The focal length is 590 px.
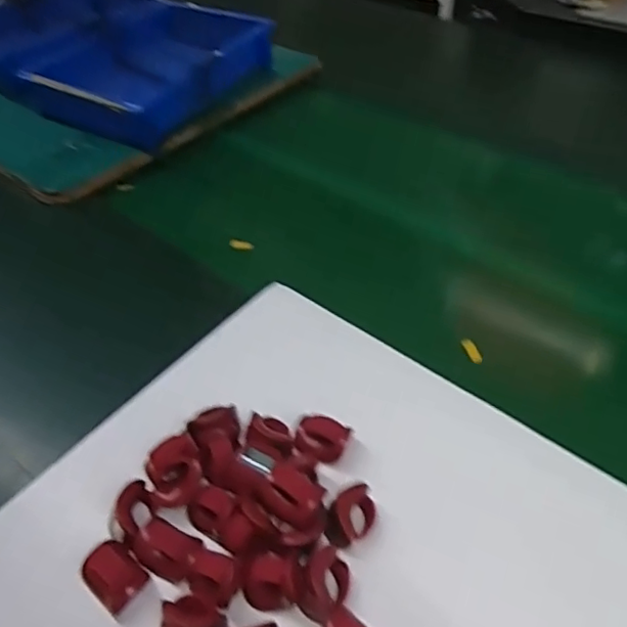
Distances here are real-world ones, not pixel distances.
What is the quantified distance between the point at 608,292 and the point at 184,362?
1.17 m

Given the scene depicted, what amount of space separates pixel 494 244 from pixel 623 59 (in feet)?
1.57

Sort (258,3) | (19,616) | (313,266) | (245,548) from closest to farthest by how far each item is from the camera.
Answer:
1. (245,548)
2. (19,616)
3. (313,266)
4. (258,3)

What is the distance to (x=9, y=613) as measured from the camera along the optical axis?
0.41 meters

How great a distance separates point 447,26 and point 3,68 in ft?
3.05

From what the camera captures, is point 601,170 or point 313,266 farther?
point 601,170

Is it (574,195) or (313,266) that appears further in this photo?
(574,195)

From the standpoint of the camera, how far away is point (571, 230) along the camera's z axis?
1.39 m

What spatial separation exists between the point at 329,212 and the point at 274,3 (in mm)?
764

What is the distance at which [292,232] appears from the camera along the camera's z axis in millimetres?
780

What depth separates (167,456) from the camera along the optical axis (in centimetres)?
42.9

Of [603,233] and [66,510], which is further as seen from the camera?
[603,233]

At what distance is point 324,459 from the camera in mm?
435

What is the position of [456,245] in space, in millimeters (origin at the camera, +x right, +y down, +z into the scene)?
(356, -170, 1484)

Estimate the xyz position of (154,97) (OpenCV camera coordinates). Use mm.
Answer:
(-204, -277, 729)

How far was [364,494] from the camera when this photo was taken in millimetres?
417

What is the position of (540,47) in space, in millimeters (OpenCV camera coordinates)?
(490, -574, 1251)

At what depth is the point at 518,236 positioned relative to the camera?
1.43 m

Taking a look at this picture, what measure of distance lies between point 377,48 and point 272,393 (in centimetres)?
101.0

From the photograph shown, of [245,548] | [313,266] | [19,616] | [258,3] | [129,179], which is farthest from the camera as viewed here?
[258,3]

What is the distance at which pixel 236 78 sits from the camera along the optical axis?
76.1 cm

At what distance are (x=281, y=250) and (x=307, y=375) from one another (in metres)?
0.25

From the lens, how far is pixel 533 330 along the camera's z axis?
1475mm
